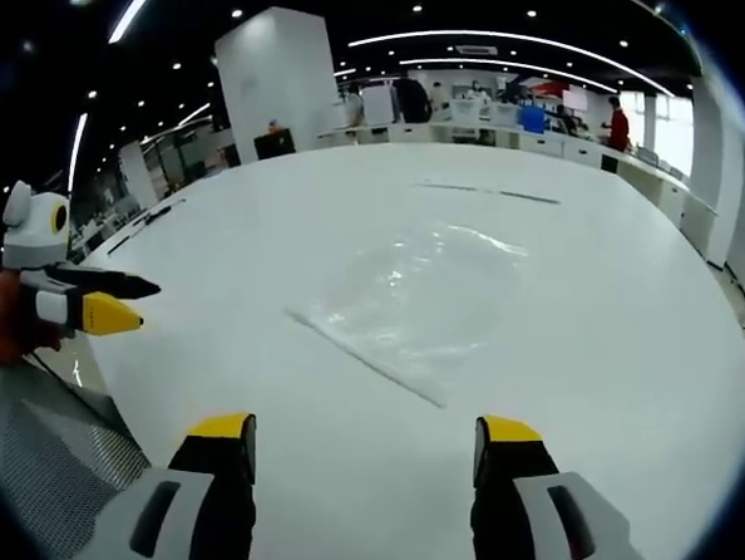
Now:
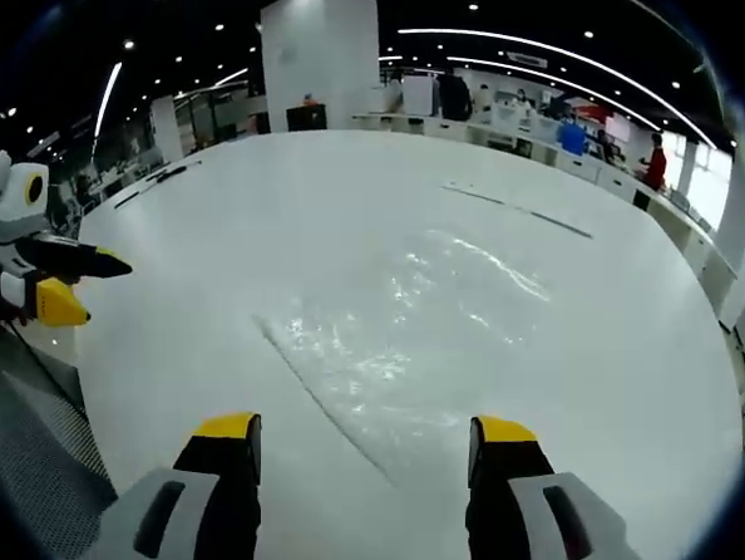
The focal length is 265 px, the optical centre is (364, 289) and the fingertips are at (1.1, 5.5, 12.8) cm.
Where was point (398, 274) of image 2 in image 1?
[392, 263]
